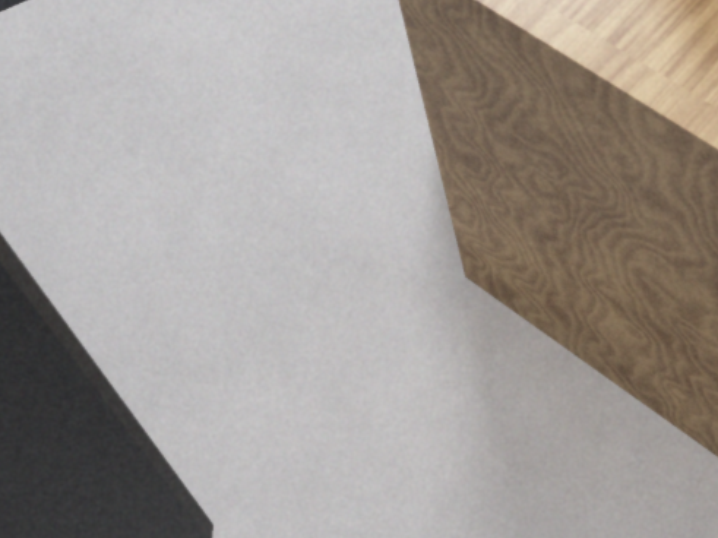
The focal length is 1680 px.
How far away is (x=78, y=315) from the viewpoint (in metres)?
0.935

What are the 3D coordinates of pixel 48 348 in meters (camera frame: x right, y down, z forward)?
(-0.100, 0.026, 0.543)

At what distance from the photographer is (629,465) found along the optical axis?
33.13 inches

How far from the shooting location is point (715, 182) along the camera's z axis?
2.006ft

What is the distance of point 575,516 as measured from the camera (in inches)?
32.83

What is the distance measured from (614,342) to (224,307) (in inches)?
8.83

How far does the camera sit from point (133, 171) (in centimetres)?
97.4

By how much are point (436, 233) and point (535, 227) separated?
0.152 metres

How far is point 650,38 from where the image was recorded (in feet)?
2.027

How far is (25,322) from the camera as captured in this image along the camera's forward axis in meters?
0.526

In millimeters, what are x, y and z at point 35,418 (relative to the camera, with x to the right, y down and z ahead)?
(-115, 53, 599)

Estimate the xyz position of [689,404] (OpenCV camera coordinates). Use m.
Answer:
(0.158, 0.065, 0.808)

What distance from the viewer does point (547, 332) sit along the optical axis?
0.878m

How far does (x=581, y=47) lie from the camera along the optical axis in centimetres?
62.0
